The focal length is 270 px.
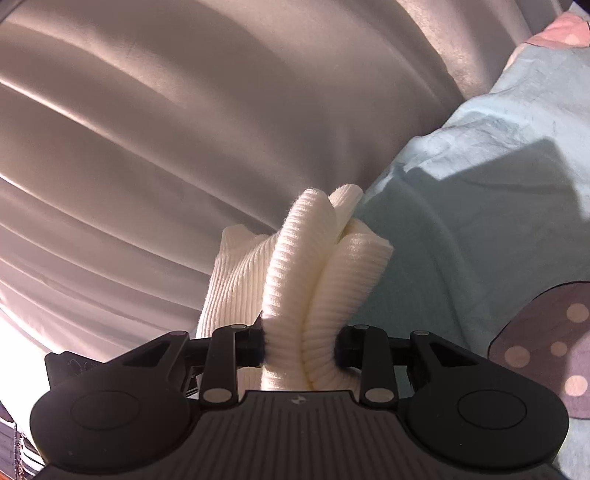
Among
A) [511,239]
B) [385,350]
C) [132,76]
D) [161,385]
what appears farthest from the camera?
[132,76]

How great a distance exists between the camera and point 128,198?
0.332m

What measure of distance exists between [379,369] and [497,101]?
0.246m

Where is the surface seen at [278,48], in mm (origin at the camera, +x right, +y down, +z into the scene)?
(-20, -199, 219)

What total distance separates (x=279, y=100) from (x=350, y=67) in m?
0.085

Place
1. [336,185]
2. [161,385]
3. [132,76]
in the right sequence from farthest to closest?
[336,185]
[132,76]
[161,385]

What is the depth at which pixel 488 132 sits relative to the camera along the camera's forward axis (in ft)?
0.558

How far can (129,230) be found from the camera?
0.352 m

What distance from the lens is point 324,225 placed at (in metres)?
0.107

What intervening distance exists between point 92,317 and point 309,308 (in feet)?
2.610

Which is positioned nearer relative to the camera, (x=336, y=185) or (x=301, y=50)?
(x=301, y=50)

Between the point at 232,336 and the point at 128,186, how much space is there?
0.338m

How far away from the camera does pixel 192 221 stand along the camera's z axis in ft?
1.291

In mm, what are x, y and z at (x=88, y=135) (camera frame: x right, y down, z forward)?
(-270, -147, 254)

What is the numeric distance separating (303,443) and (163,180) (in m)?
0.371

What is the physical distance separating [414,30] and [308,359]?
301 millimetres

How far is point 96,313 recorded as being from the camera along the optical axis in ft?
1.936

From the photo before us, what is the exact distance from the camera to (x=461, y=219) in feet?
0.570

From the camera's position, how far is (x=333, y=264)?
10.6cm

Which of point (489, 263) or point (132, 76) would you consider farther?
point (132, 76)

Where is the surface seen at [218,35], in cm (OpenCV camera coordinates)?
(-7.8, -20.8, 20.0)

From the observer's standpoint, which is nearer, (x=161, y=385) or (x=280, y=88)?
(x=161, y=385)

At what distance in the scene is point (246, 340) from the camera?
0.092m
